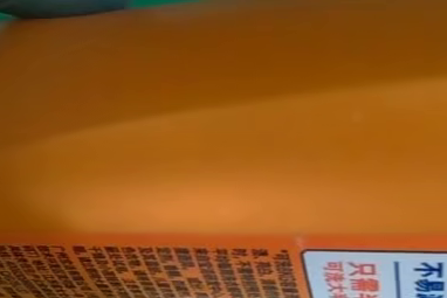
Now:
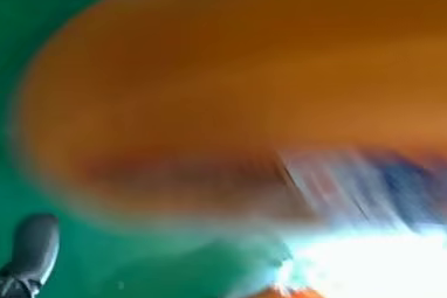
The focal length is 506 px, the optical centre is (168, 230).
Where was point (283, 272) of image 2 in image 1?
hidden
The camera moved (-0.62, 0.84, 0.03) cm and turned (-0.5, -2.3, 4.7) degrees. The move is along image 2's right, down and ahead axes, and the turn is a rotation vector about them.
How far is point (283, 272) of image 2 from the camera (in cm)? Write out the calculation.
Same point in image 1: hidden, so can't triangulate
Depth ≈ 45.5 cm
